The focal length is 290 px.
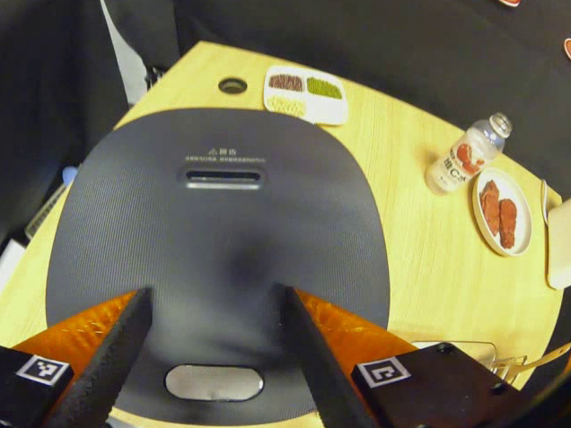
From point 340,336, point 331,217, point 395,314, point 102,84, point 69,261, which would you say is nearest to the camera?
point 340,336

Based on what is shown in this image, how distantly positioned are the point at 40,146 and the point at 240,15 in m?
0.756

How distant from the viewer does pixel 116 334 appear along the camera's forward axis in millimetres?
94

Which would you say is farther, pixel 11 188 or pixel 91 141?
pixel 91 141

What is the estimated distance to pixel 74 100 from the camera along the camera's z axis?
70.4cm

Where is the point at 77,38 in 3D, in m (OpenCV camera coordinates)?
(-0.593, -0.606, 0.537)

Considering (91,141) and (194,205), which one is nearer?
(194,205)

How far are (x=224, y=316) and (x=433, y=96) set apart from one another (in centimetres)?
67.2

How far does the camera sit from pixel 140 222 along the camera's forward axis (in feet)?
0.566

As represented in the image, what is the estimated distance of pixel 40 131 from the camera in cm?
60.5

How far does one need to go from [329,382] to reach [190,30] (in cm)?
95.5

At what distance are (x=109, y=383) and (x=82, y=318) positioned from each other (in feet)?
0.143

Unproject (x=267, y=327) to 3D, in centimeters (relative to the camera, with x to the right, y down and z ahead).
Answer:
(-0.7, 7.8, 16.4)

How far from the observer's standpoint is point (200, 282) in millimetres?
167

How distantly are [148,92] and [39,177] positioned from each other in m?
0.617

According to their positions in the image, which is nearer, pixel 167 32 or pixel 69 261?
pixel 69 261

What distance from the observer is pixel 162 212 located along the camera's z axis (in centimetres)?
17.9

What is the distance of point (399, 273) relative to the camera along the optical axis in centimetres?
38.8

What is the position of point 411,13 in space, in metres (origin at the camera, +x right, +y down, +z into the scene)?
(0.291, -0.425, 0.403)

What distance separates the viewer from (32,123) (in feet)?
1.803

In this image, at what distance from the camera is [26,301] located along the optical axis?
0.252 m

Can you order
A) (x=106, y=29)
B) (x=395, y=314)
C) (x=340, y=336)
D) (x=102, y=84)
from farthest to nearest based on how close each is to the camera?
(x=102, y=84)
(x=106, y=29)
(x=395, y=314)
(x=340, y=336)

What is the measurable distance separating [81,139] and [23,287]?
859mm
